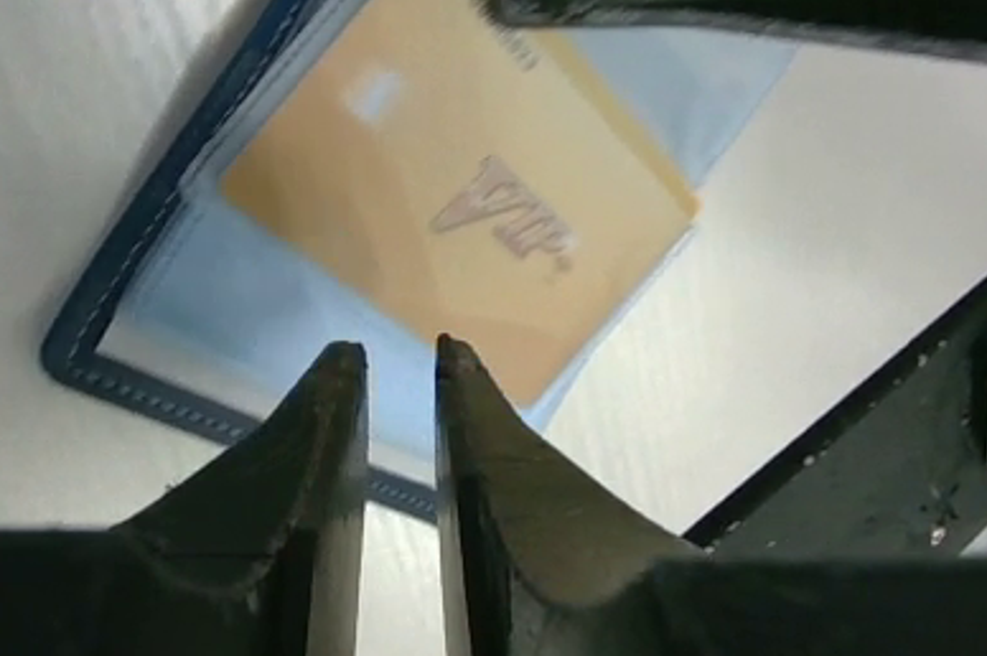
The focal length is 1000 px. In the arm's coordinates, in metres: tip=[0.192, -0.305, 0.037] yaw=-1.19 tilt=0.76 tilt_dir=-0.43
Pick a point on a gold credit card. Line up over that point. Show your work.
Gold credit card: at (456, 166)
Going straight down, the gripper lands at: (327, 316)
Error right in the picture ≈ 0.023 m
Error up in the picture ≈ 0.022 m
Picture right, in the arm's axes = (cos(yaw), sin(yaw)) = (cos(-1.19), sin(-1.19)) = (0.372, -0.928)
Picture up, in the arm's axes = (-sin(yaw), cos(yaw)) = (0.928, 0.372)
Move = error right * picture right + error up * picture up = 0.023 * (0.372, -0.928) + 0.022 * (0.928, 0.372) = (0.029, -0.013) m
Goal = tip + move = (0.192, -0.305) + (0.029, -0.013) = (0.221, -0.318) m
Length of the move = sqrt(0.029^2 + (-0.013)^2) = 0.032 m
Lined up before the move (within 0.02 m)? 0.032 >= 0.02, so no
